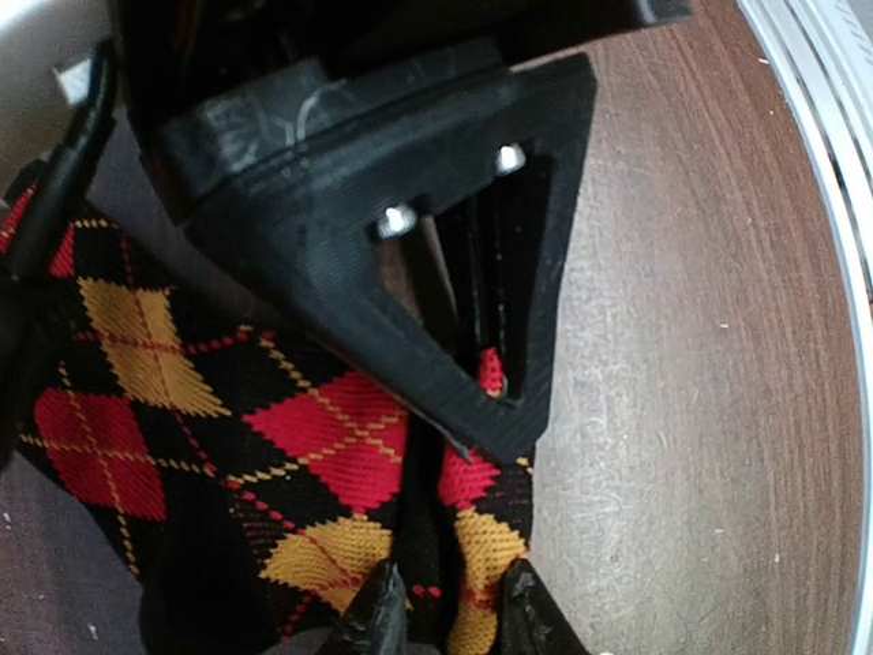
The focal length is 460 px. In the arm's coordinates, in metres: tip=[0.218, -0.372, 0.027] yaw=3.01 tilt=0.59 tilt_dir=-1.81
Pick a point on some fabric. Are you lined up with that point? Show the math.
Fabric: pixel (250, 474)
Going straight down, the gripper lands at: (453, 579)
Error right in the picture ≈ -0.049 m
Error up in the picture ≈ 0.022 m
Picture right, in the arm's axes = (cos(yaw), sin(yaw)) = (cos(3.01), sin(3.01)) = (-0.991, 0.131)
Picture up, in the arm's axes = (-sin(yaw), cos(yaw)) = (-0.131, -0.991)
Move = error right × picture right + error up × picture up = -0.049 × (-0.991, 0.131) + 0.022 × (-0.131, -0.991) = (0.046, -0.028) m
New position = tip + move = (0.218, -0.372) + (0.046, -0.028) = (0.264, -0.400) m
Length of the move = √(0.046² + (-0.028)²) = 0.054 m
Lined up (within 0.02 m)? 0.054 ≥ 0.02, so no
